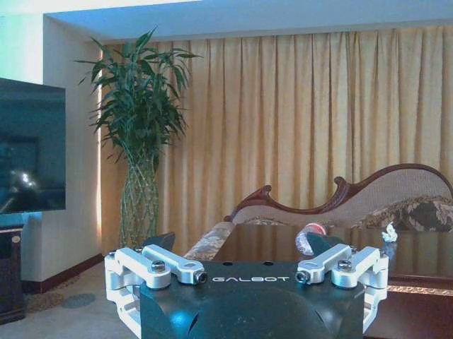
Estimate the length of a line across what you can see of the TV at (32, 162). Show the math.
Real size ≈ 93.1 cm
Opposite edges: (32, 83), (32, 211)
Apparent size = 211 − 83 = 128 px
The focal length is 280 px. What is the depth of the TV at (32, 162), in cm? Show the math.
Depth = focal length × real size / apparent size = 280 × 93.1 / 128 = 203.7 cm
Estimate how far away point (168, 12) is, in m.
2.23
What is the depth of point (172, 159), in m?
2.88
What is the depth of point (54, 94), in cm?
210.1
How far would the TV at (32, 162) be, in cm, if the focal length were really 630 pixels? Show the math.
Depth = focal length × real size / apparent size = 630 × 93.1 / 128 = 458.2 cm
